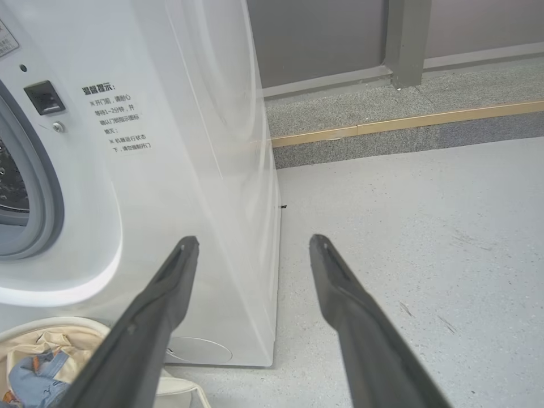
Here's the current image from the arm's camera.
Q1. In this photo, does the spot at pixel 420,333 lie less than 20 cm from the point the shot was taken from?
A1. no

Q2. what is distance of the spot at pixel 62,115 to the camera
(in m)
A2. 0.199

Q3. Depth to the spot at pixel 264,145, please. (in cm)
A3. 56.0

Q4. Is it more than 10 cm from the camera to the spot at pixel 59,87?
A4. yes

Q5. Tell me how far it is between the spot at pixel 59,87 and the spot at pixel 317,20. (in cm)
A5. 99.2

